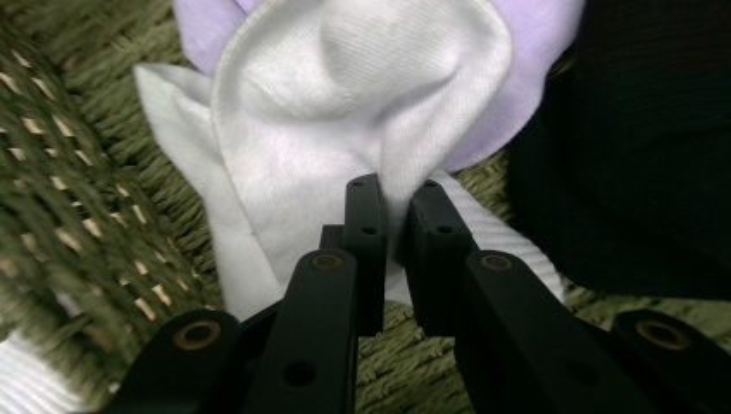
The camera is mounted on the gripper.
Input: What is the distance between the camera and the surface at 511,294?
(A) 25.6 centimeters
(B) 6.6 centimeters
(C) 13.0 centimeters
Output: B
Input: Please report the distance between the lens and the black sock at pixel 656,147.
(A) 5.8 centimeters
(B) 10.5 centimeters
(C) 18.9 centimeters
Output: B
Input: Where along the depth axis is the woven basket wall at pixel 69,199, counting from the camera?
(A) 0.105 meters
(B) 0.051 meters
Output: A
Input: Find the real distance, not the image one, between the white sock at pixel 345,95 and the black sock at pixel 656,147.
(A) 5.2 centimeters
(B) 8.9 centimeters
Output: B
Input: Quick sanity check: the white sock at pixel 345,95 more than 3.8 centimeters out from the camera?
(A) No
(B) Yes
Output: B
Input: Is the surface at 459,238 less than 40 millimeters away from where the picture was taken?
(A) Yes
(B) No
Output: B
